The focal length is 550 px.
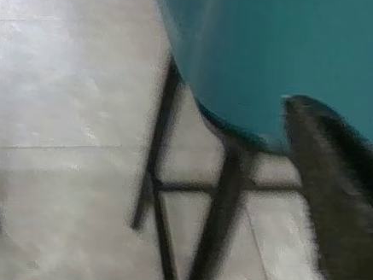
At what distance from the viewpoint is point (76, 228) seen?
3.509ft

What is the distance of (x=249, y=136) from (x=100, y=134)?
2.744 ft

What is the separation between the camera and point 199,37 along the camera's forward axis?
47.4 cm

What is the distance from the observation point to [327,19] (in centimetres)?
38.2

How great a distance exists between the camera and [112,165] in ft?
3.99

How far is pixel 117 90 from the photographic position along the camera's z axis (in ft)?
4.66

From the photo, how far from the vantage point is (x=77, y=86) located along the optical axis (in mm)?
1416

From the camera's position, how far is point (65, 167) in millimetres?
1194

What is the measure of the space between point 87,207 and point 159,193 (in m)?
0.26

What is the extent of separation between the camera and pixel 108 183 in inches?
46.22

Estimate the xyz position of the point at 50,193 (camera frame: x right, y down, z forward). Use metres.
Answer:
(-0.286, 0.111, 1.127)

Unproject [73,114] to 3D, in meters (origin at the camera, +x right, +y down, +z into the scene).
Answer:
(-0.279, -0.062, 1.331)

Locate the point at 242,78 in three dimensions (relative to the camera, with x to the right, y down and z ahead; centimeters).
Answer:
(4.1, -4.9, 44.5)

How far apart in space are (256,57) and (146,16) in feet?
4.42

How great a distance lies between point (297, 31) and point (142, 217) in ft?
2.40

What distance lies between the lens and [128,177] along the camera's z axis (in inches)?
47.11
